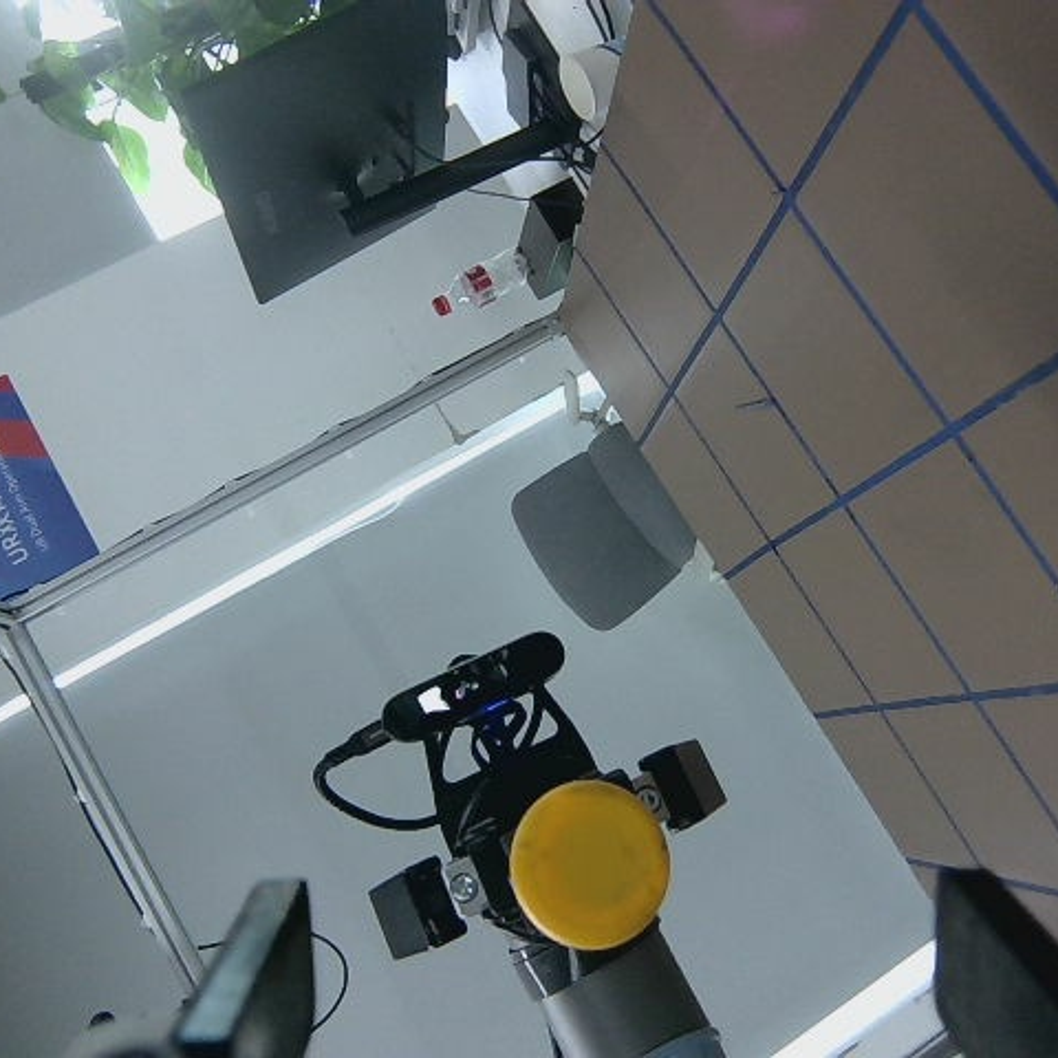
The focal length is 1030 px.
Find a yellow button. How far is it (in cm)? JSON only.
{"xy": [589, 858], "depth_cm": 25.0}
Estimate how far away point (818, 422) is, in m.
1.031
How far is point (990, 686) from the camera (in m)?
1.001
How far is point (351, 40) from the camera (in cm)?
114.9
